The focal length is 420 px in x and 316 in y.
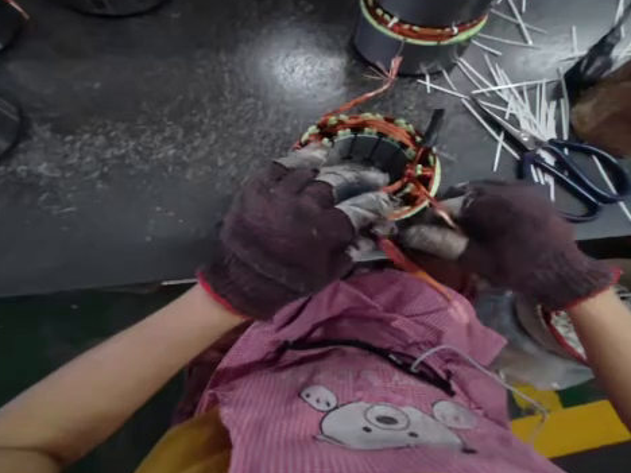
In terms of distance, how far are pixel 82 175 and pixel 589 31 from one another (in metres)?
0.558

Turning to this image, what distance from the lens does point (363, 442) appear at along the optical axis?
0.317 metres

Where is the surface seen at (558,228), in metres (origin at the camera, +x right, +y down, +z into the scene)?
(0.170, -0.008, 0.289)

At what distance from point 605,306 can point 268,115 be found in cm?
34.7

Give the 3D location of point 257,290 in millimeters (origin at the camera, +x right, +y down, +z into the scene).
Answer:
(-38, 46, 281)

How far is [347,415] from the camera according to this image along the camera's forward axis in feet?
1.164

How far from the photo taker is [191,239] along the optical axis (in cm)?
36.5

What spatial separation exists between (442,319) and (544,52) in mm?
420

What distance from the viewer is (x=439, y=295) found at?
552mm

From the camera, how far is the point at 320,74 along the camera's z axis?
415mm

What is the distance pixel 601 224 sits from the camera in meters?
0.382

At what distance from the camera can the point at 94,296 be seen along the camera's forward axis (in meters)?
1.148

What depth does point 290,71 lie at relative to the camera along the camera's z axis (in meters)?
0.412

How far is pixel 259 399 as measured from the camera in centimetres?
35.2

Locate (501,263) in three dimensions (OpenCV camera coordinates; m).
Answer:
(0.126, 0.024, 0.284)
